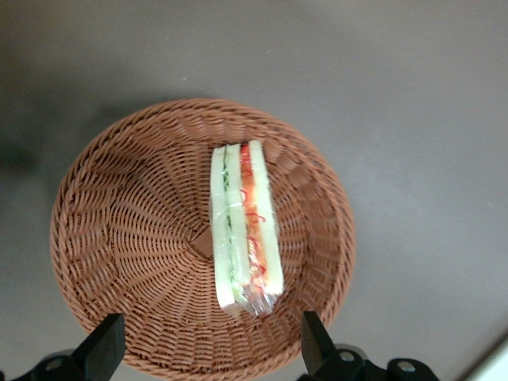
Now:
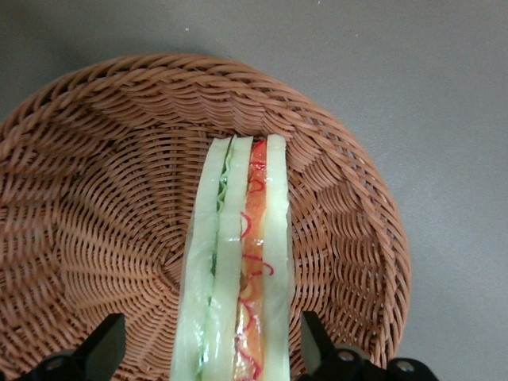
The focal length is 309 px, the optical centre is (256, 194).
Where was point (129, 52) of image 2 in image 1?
[147, 99]
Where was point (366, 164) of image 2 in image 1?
[312, 151]
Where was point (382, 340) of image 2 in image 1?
[342, 262]
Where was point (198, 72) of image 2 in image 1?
[201, 109]
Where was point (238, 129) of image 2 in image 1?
[228, 140]
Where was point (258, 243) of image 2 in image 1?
[253, 205]
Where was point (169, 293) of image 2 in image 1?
[196, 261]
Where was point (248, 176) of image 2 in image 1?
[241, 168]
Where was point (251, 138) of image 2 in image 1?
[238, 145]
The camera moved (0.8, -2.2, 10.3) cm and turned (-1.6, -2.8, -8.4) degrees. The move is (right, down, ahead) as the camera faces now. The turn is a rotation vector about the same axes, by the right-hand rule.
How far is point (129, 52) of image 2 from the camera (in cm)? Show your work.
In image 1: (147, 99)
Lens distortion: small
Without the rotation = (147, 99) rotated by (1.6, 2.8, 8.4) degrees = (178, 77)
Parallax in x = 178 - 129 = 49 px
Pixels from centre = 178 - 256 = -78 px
Depth = (focal length * move right - pixels from centre * move ahead) / parallax = (309 * 0.8 - (-78) * 10.3) / 49 = (247.2 - (-803.4)) / 49 = 1050.6 / 49 = 21.4 cm
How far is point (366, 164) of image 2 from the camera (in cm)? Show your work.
In image 1: (312, 151)
Lens distortion: small
Without the rotation = (312, 151) rotated by (1.6, 2.8, 8.4) degrees = (334, 152)
Parallax in x = 334 - 366 = -32 px
Pixels from centre = 334 - 256 = 78 px
Depth = (focal length * move right - pixels from centre * move ahead) / parallax = (309 * 0.8 - 78 * 10.3) / (-32) = (247.2 - 803.4) / (-32) = -556.2 / (-32) = 17.4 cm
